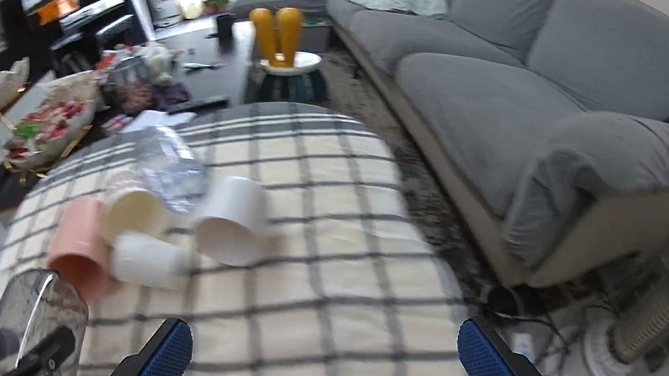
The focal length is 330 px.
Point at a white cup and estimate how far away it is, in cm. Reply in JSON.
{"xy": [229, 225], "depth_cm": 26.3}
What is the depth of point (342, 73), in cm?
178.4
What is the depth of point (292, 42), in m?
1.153
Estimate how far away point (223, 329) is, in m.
0.260
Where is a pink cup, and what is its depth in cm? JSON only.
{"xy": [85, 246], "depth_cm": 24.1}
